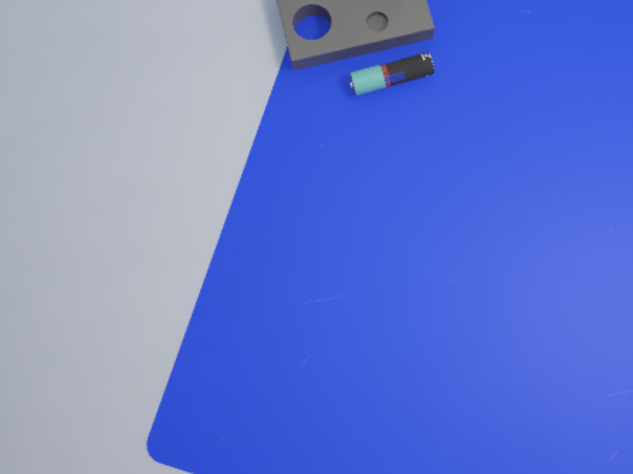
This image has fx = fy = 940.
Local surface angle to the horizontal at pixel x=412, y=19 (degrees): 0 deg
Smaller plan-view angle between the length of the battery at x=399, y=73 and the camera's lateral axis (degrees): 15 deg
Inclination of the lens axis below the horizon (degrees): 77 deg
